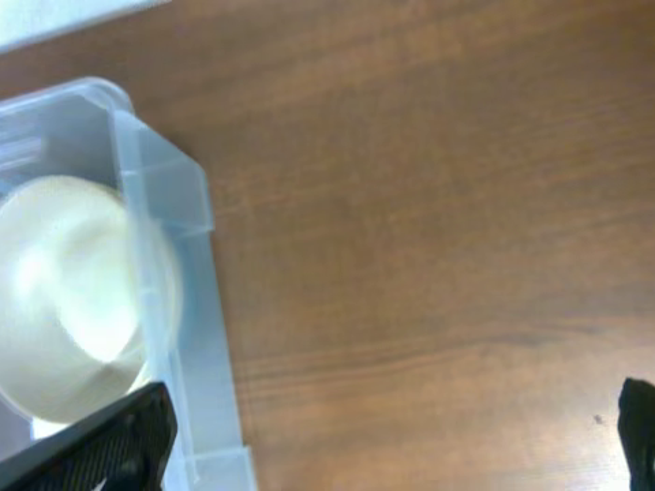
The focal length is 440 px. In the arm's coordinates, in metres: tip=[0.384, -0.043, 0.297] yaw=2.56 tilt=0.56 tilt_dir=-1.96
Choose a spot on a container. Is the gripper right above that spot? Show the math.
Container: pixel (67, 130)
Where the gripper would land: (428, 324)
Error right in the picture ~ -0.278 m
Error up in the picture ~ 0.152 m
Picture right, in the arm's axes = (cos(yaw), sin(yaw)) = (cos(2.56), sin(2.56)) = (-0.836, 0.549)
Picture up, in the arm's axes = (-sin(yaw), cos(yaw)) = (-0.549, -0.836)
Move = error right * picture right + error up * picture up = -0.278 * (-0.836, 0.549) + 0.152 * (-0.549, -0.836) = (0.149, -0.280) m
New position = tip + move = (0.384, -0.043) + (0.149, -0.280) = (0.533, -0.323) m
Distance to move = sqrt(0.149**2 + (-0.280)**2) = 0.317 m
Lined up (within 0.02 m)? 0.317 >= 0.02, so no
